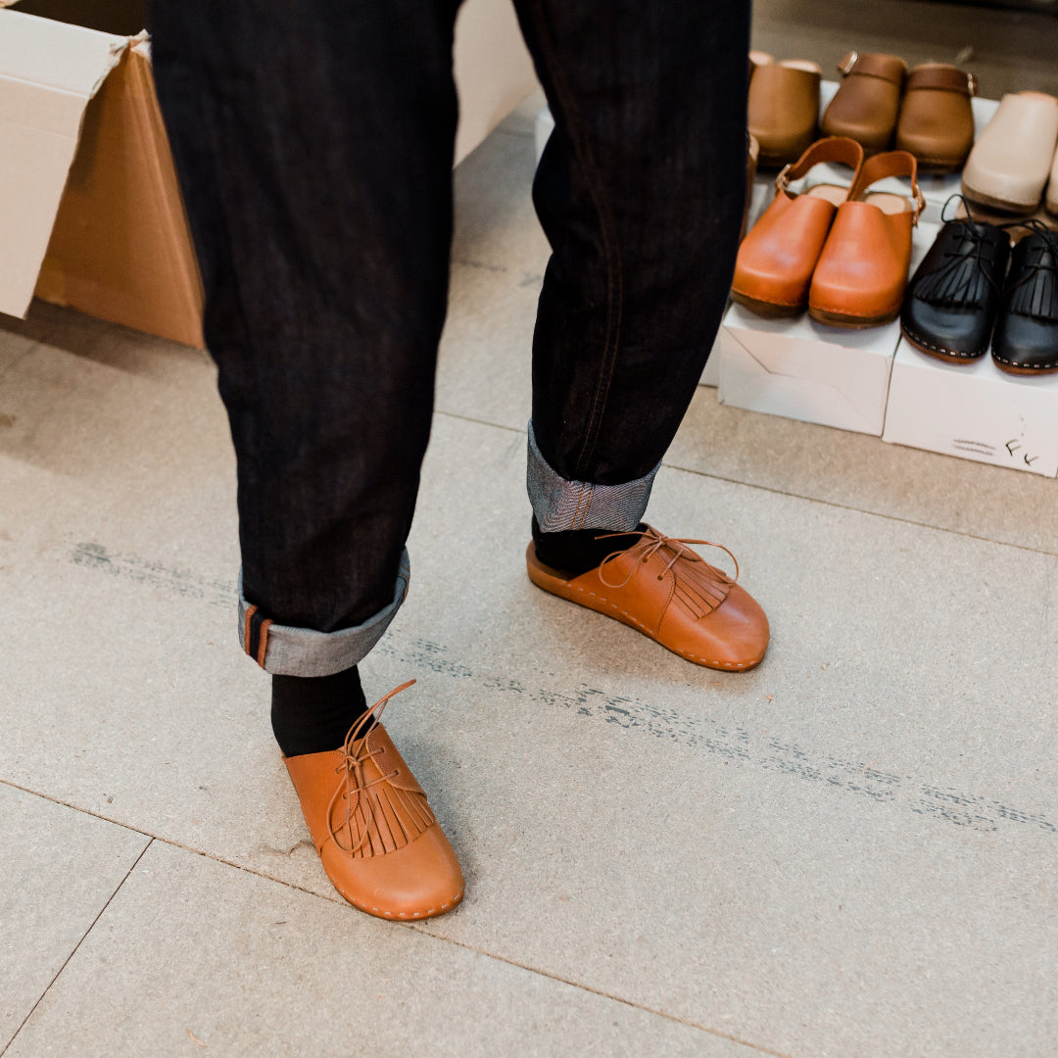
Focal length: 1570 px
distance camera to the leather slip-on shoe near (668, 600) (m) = 1.60
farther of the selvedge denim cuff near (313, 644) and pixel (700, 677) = pixel (700, 677)
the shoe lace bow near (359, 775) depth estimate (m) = 1.44
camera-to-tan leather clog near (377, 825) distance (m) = 1.43
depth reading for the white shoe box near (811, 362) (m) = 1.85
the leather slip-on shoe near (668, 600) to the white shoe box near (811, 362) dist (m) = 0.41
